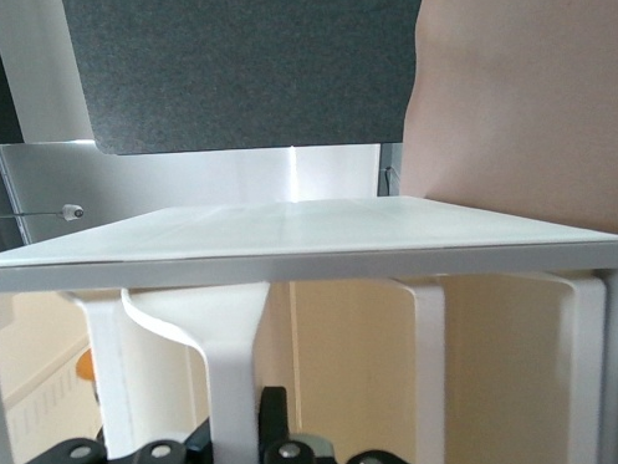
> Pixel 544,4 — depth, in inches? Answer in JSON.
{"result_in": 11.1}
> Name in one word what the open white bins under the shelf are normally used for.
Storage
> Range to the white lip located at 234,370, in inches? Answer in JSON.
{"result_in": 4.9}
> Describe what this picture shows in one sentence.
A close view of a white surface with a grey edge above several open white bins, with black gripper parts at the bottom, a dark grey panel at the top and a plain pinkish-beige surface at the upper right.
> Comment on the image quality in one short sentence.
The image is a bit soft and grainy, with a bright glare near the middle of the background.
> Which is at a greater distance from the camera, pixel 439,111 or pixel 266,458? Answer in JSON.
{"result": "pixel 439,111"}
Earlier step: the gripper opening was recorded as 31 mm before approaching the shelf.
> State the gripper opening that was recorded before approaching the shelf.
The recorded gripper opening was 31 mm.
